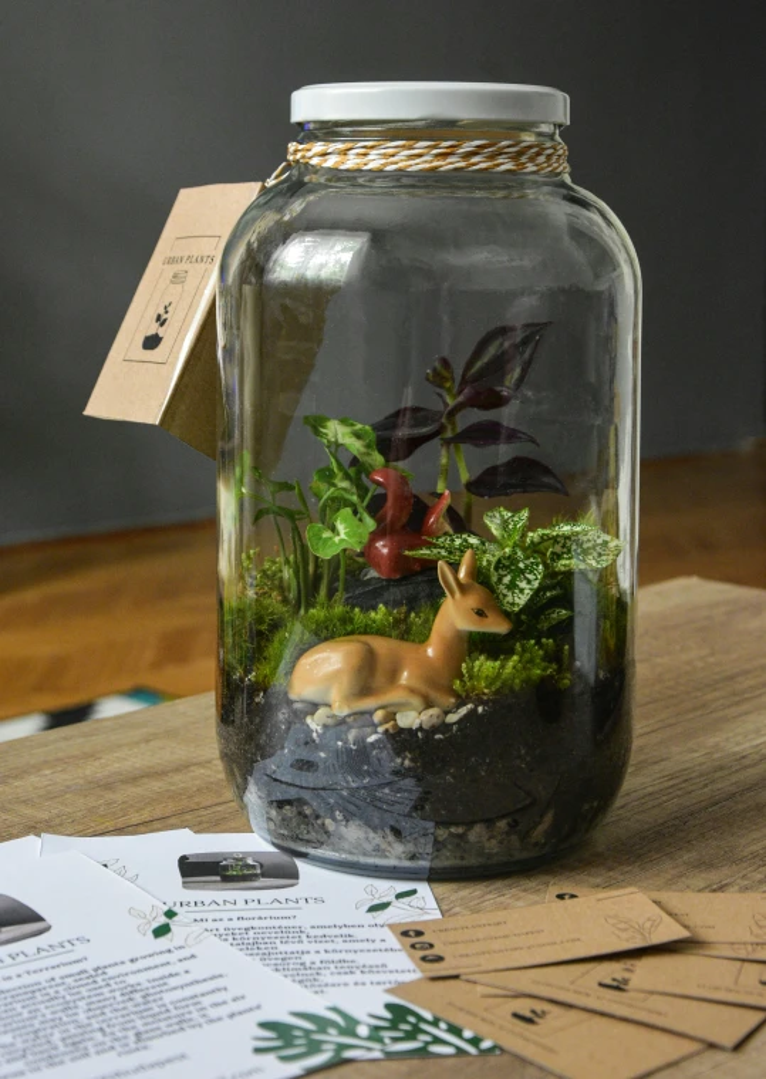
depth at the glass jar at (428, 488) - 74.7 centimetres
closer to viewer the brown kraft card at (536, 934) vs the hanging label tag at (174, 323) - The brown kraft card
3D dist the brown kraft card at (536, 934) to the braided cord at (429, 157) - 27.3 centimetres
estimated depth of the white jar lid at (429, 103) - 72.3 centimetres
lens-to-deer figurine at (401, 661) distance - 72.5 centimetres
